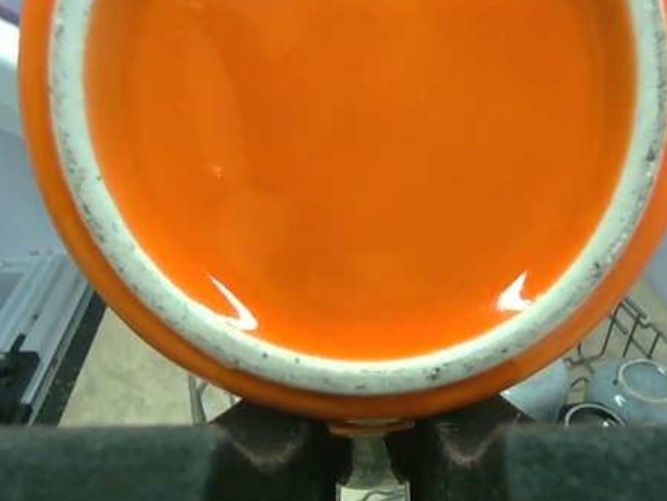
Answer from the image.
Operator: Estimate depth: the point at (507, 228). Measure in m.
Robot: Estimated at 0.076 m.
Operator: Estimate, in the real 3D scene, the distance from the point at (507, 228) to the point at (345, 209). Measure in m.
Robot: Just about 0.021 m.
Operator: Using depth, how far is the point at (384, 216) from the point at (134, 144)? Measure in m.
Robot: approx 0.033 m
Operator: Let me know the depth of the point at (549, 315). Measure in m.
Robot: 0.070 m from the camera.
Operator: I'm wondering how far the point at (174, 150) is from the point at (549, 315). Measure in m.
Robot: I get 0.052 m.
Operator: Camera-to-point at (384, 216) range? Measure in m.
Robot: Estimated at 0.077 m.
